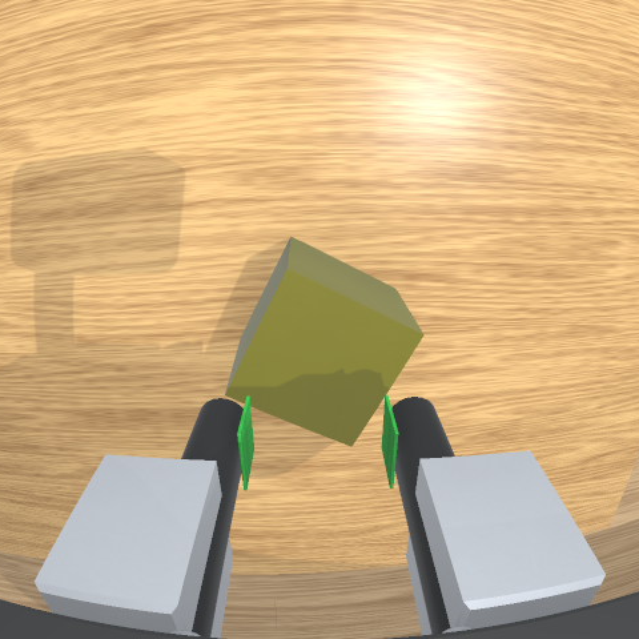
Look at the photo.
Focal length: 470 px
How far to the side of the end effector does the block at (322, 345) lie (centimetres)?
0.2 cm to the right
What vertical offset, in the gripper frame, lies between the block at (322, 345) and the gripper's approach axis (centimetres)?
1.1 cm up
What movement along the gripper's own three axes takes its tips to the spot at pixel (139, 237)?
A. 7.0 cm to the left / 3.9 cm down / 7.1 cm forward
B. 7.0 cm to the left / 3.9 cm up / 7.1 cm forward
C. 7.0 cm to the right / 3.9 cm up / 7.1 cm forward
D. 7.0 cm to the right / 3.9 cm down / 7.1 cm forward
B. 7.0 cm to the left / 3.9 cm up / 7.1 cm forward
Relative to where the hand is now, is the spot at pixel (622, 369) left or right?
A. left
B. right
B. right
Is the spot at pixel (622, 369) still farther away than 4.6 cm along the line the tool tip is pointing?
A. No
B. Yes
B. Yes
Tell me the along-axis distance from the gripper's tips to the block at (322, 345).
A. 2.7 cm
B. 4.6 cm
A. 2.7 cm
